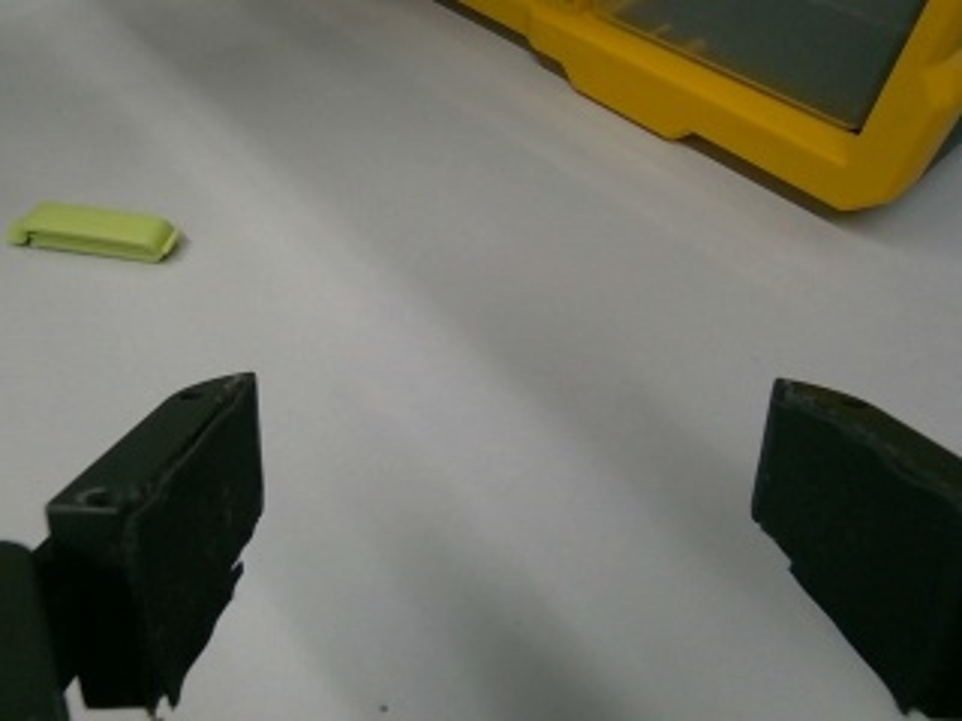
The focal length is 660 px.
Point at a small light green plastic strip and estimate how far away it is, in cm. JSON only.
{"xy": [79, 229], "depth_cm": 22.5}
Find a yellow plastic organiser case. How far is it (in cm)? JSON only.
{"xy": [837, 88], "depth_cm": 20.1}
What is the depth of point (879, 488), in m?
0.075
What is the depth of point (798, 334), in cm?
18.8
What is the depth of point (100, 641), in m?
0.066
